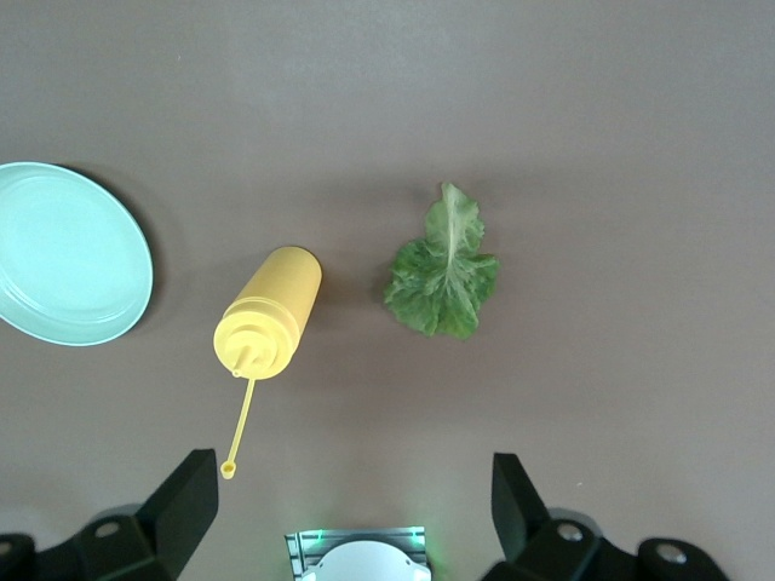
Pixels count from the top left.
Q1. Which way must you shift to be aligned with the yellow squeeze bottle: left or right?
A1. left

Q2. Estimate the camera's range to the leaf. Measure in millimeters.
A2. 505 mm

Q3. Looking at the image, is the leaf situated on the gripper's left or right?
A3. right

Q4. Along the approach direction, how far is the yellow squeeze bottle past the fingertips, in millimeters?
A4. 192 mm

